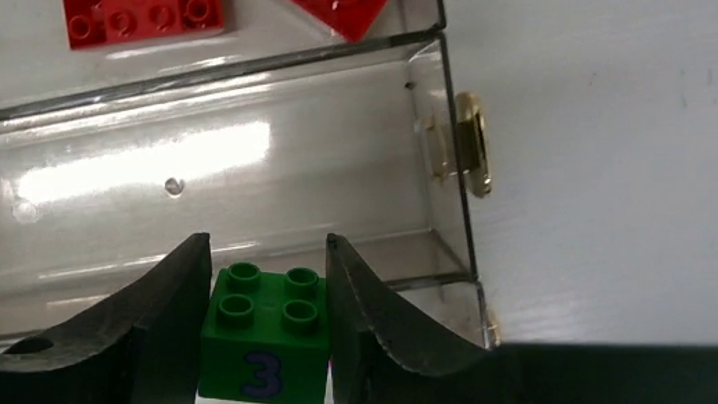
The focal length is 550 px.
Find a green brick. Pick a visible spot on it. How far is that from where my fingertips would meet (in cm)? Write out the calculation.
Where the fingertips would meet: pixel (266, 248), depth ≈ 14.9 cm
Green brick: pixel (265, 331), depth ≈ 12.8 cm
Ahead = object depth − fingertip depth = 12.8 − 14.9 = -2.1 cm
Right of the fingertips ≈ 0.1 cm
Down from the fingertips ≈ 1.7 cm
Distance = √(ahead² + right² + down²) = √((-2.1)² + 0.1² + 1.7²) = 2.7 cm
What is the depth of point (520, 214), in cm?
23.5
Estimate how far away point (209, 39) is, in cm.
23.5
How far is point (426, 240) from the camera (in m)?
0.239
